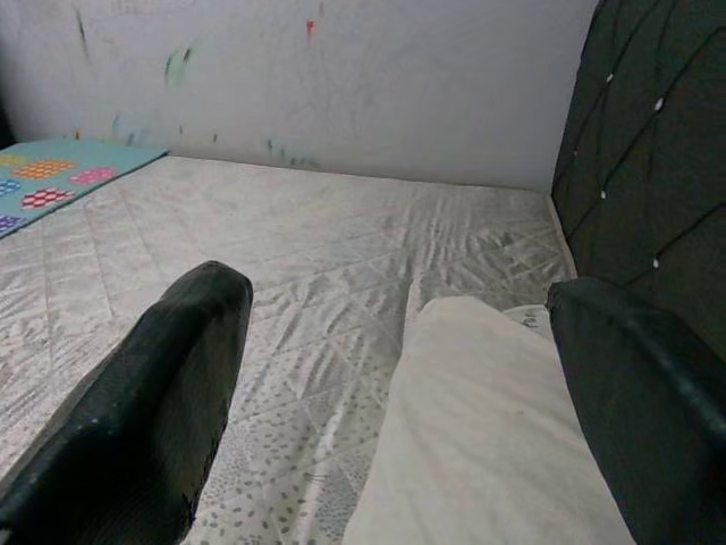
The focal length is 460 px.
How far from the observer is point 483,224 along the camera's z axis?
1069 millimetres

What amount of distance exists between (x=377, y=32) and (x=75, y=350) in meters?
0.98

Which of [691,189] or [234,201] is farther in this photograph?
[234,201]

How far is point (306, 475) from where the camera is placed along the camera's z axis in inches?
20.99

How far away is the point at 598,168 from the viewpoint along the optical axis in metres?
0.85

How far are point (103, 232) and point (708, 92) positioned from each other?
1.09m

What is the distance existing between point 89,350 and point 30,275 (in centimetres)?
30.1

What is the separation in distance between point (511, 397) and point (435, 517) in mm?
136

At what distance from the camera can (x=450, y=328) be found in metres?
0.57

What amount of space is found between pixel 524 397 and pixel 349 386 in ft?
0.93

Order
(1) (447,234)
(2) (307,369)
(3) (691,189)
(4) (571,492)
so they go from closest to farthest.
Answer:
(4) (571,492) → (3) (691,189) → (2) (307,369) → (1) (447,234)

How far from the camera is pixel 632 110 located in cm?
71.2

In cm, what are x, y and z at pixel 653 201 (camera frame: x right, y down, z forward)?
(38.1, -8.5, 60.4)

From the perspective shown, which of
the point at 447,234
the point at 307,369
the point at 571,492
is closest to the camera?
the point at 571,492

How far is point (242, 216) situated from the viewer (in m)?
1.10

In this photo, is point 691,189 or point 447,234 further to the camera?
point 447,234

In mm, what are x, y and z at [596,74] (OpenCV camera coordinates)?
(470, -386, 929)

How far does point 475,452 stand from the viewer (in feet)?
1.23

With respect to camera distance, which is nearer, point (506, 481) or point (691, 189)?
point (506, 481)

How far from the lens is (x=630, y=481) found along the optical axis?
7.5 centimetres

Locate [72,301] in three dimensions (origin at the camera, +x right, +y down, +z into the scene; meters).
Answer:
(-0.505, 0.061, 0.806)

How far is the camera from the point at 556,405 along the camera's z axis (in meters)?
0.42

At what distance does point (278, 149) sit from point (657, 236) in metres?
1.06
